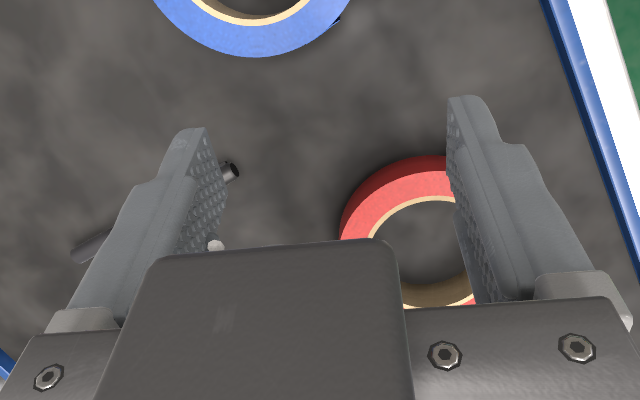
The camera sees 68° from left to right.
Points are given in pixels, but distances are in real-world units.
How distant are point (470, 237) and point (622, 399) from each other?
7.0cm

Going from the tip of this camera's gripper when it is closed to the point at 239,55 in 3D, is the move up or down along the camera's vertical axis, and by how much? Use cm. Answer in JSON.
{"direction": "up", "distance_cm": 5.6}

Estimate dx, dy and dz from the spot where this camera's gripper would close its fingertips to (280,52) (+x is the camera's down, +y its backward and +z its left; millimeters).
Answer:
(-57, -79, 23)

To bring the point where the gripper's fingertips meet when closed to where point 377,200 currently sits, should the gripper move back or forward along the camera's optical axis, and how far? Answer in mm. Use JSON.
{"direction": "forward", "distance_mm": 112}

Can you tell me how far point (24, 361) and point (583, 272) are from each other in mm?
97

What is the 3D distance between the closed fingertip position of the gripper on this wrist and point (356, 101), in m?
0.121

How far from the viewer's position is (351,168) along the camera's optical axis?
11.34 inches

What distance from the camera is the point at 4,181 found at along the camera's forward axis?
0.304 meters

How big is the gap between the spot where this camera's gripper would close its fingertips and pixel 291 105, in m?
0.123

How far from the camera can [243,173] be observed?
293 mm

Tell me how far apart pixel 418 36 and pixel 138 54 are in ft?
0.511

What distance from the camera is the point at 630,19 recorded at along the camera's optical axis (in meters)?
1.117

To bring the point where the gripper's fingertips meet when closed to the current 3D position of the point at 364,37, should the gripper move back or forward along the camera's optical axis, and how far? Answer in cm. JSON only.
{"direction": "forward", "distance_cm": 9.8}

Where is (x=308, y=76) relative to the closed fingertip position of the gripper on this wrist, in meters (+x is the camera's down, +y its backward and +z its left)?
(-0.052, -0.108, 0.009)

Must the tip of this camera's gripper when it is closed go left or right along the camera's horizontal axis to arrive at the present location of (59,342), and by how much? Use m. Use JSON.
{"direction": "left", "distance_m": 0.047}

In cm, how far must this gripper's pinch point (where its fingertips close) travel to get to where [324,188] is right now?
13.8

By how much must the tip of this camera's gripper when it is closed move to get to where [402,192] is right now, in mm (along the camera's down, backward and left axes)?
(13, -109, -44)

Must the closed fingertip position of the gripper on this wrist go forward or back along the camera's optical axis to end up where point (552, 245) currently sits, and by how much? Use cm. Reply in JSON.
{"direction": "back", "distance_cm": 6.6}

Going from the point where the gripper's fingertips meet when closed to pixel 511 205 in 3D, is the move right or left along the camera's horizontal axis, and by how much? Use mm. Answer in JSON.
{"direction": "right", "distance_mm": 38}

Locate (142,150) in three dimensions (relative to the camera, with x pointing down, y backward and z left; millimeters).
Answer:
(-31, -290, 109)
